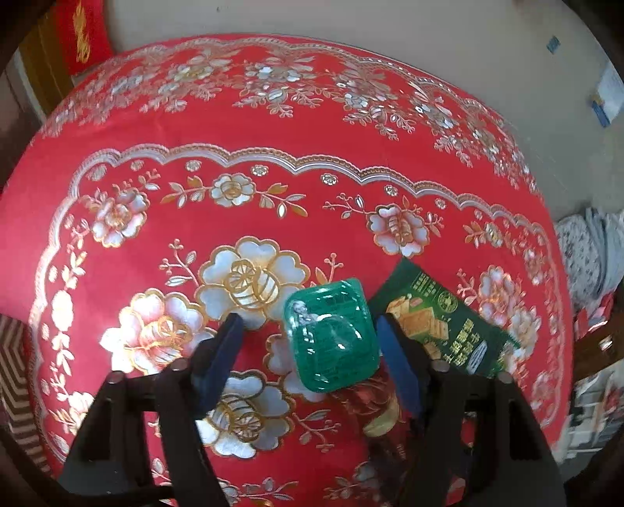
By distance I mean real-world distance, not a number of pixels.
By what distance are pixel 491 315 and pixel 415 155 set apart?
0.161m

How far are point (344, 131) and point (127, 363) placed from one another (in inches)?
9.37

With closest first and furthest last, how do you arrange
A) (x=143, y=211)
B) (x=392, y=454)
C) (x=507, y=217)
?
(x=392, y=454) → (x=143, y=211) → (x=507, y=217)

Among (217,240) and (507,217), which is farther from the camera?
(507,217)

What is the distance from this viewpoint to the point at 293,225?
0.149 meters

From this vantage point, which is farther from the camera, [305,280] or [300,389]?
[305,280]

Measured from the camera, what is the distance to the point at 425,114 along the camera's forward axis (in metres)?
0.236

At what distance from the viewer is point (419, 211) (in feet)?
0.567

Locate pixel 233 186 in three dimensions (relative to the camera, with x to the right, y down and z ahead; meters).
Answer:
(-0.051, -0.048, 0.151)

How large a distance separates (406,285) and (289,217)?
0.085 metres

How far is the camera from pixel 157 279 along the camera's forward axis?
121 mm

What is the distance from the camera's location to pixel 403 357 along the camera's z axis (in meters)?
0.082

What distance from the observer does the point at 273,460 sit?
98 millimetres

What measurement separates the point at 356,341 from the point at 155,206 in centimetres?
15.0

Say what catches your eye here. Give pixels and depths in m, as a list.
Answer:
- green tub [332,335]: 0.113 m

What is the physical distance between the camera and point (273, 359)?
0.392 feet

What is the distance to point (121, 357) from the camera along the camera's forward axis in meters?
0.100

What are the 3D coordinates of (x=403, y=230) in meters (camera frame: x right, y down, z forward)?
(0.068, -0.019, 0.163)
